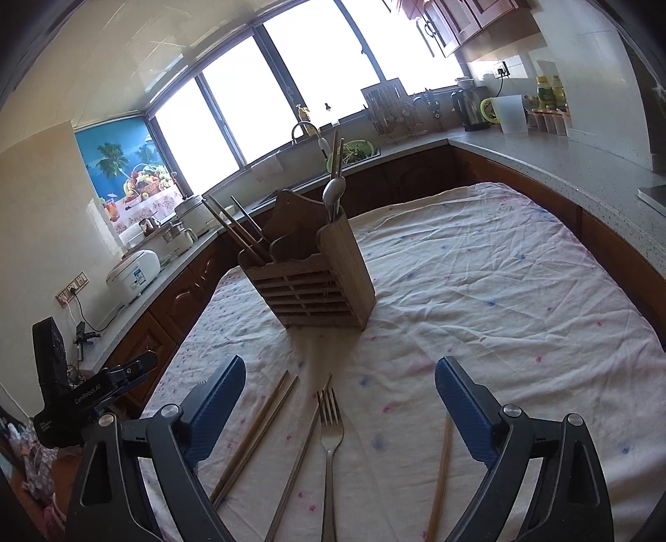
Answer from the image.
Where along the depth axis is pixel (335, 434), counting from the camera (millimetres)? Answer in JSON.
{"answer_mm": 219}
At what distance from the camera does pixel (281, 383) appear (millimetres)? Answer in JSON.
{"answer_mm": 302}
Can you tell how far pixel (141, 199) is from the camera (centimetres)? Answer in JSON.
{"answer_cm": 156.3}
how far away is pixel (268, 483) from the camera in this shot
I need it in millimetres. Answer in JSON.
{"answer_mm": 192}
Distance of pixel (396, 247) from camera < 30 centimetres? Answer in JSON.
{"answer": false}
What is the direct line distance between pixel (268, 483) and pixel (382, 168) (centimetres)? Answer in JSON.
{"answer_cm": 126.2}
